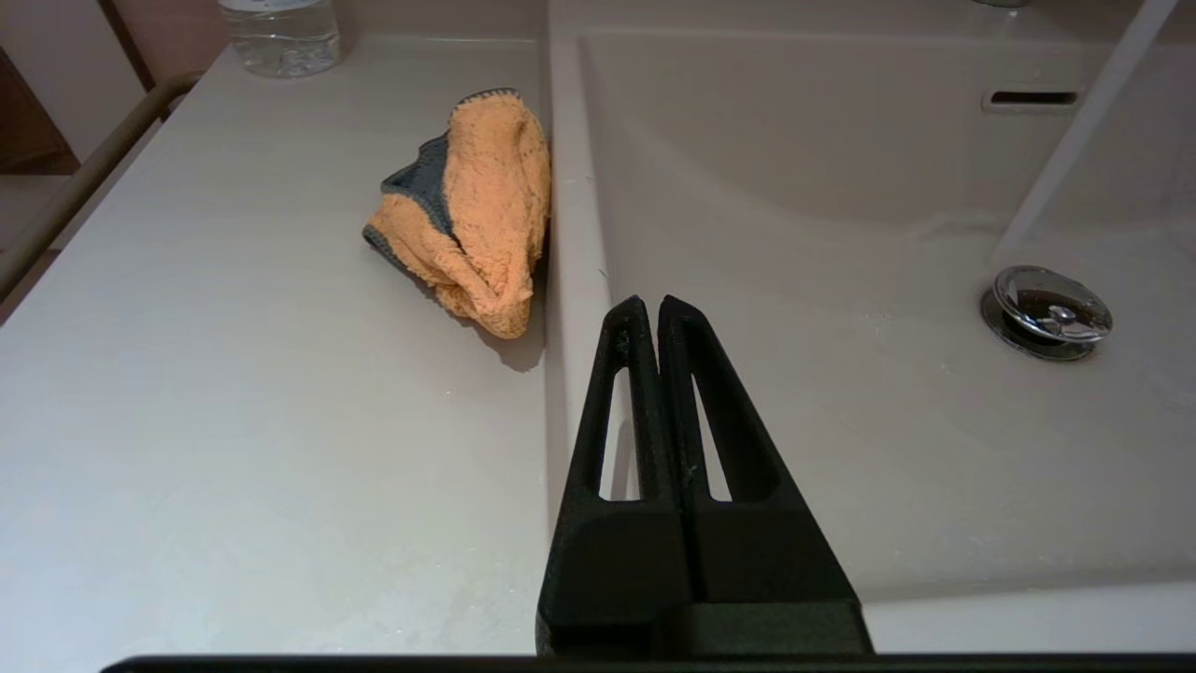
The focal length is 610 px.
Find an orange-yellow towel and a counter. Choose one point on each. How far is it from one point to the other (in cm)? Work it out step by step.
Orange-yellow towel: pixel (476, 206), depth: about 22.1 cm
Counter: pixel (234, 375), depth: about 24.0 cm
Difference in the image plane: about 11.9 cm
Depth difference = 24.0 - 22.1 = 1.9 cm
Distance = sqrt(difference in the image plane^2 + depth difference^2) = sqrt(11.9^2 + 1.9^2) = 12.1 cm
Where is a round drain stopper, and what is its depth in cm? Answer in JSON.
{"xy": [1046, 307], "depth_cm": 33.0}
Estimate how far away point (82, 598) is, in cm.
18.1
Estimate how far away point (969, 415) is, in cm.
29.4
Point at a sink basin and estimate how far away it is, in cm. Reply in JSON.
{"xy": [841, 393], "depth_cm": 29.9}
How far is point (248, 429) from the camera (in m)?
0.224
